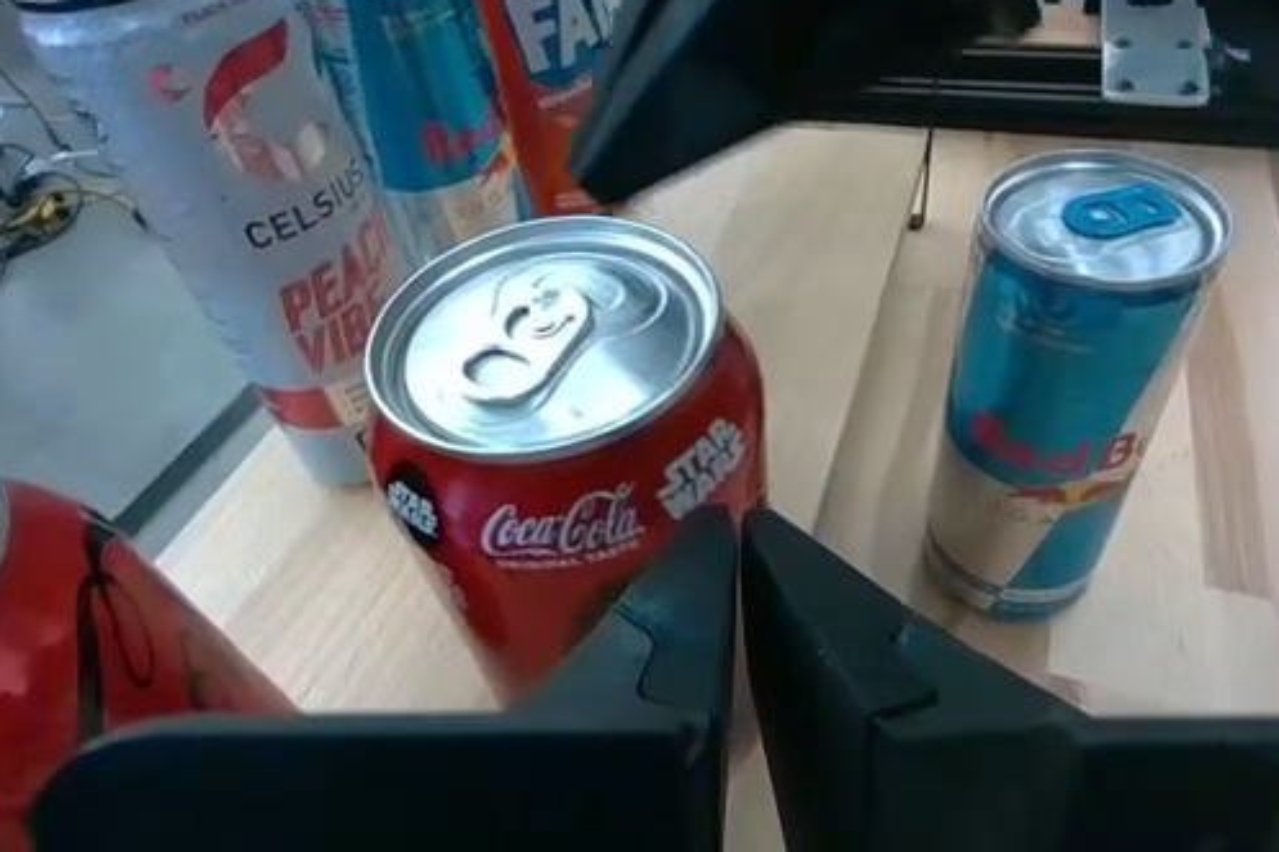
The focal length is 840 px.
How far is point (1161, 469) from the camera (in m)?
0.29
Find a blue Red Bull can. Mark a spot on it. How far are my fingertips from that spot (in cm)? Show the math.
Where the fingertips would meet: at (738, 542), depth: about 11.0 cm
Blue Red Bull can: at (1102, 238), depth: about 18.1 cm
Ahead = object depth - fingertip depth = 18.1 - 11.0 = 7.1 cm
Right of the fingertips: about 8.7 cm
Down from the fingertips: about -5.4 cm
Total distance = sqrt(ahead^2 + right^2 + down^2) = sqrt(7.1^2 + 8.7^2 + (-5.4)^2) = 12.5 cm
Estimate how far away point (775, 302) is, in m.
0.31
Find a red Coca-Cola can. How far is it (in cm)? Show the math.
Location: (564, 377)
Edges: (399, 523), (733, 324)
Apparent size = sqrt((733 - 399)^2 + (523 - 324)^2) = 389 px
Physical size: about 5.7 cm
Depth = focal length * physical size / apparent size = 840 * 5.7 / 389 = 12.3 cm
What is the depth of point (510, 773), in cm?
3.5
